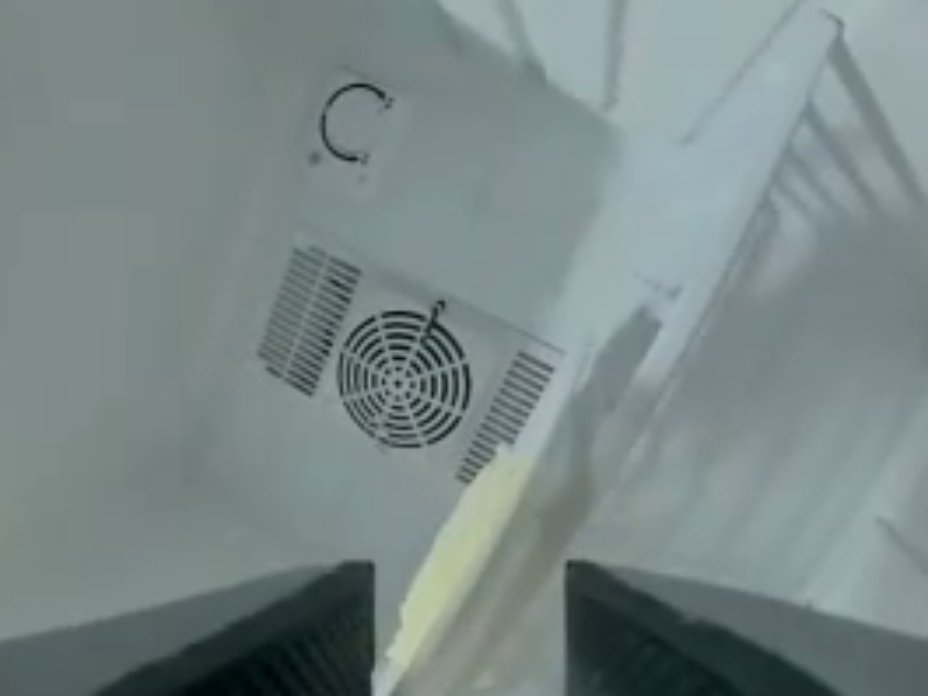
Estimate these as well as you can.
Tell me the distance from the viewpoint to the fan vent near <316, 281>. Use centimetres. Close to 30.7 cm.
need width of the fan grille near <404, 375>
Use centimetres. 8.0 cm
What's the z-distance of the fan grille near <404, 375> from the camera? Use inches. Roughly 11.7 in from the viewpoint.
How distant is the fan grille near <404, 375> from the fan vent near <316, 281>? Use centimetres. It comes to 7.7 cm.
